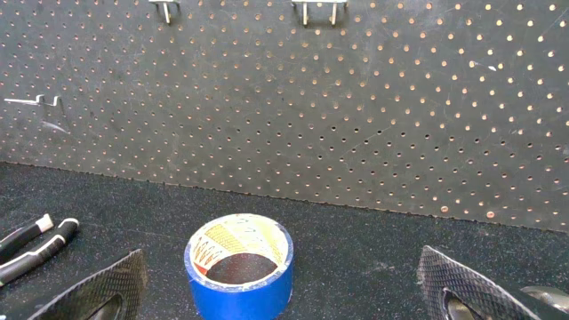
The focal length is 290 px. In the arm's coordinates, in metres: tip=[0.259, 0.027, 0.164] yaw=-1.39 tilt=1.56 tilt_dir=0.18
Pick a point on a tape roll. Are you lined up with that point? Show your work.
Tape roll: pixel (238, 268)
Spot straight below the gripper: below the image
Offset right in the image ≈ -0.045 m
Offset up in the image ≈ 0.132 m
Image right, in the arm's axes = (cos(yaw), sin(yaw)) = (cos(-1.39), sin(-1.39)) = (0.180, -0.984)
Image up, in the arm's axes = (-sin(yaw), cos(yaw)) = (0.984, 0.180)
Move = offset right × image right + offset up × image up = -0.045 × (0.180, -0.984) + 0.132 × (0.984, 0.180) = (0.122, 0.068) m
Target = tip + move = (0.259, 0.027) + (0.122, 0.068) = (0.381, 0.095) m
Distance to move = √(0.122² + 0.068²) = 0.140 m
Lined up (within 0.02 m)? 0.140 ≥ 0.02, so no
